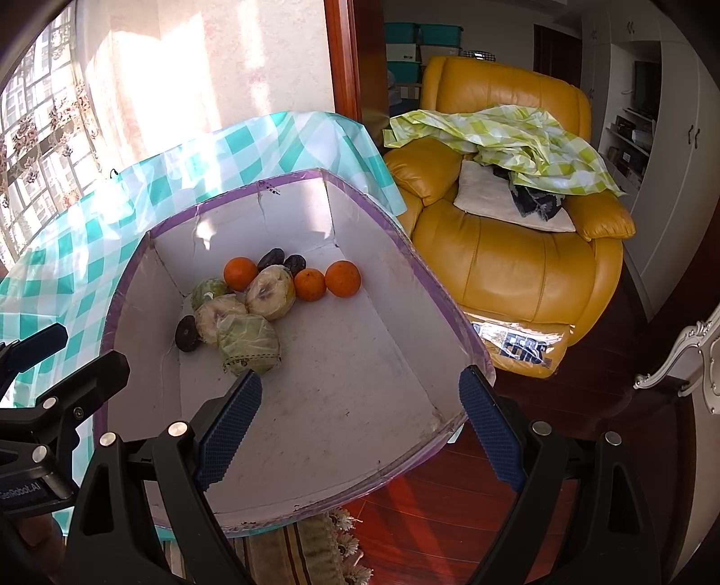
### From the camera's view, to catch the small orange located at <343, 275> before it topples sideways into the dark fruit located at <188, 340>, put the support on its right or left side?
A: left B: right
A: left

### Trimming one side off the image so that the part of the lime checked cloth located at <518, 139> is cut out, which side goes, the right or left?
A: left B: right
B: right

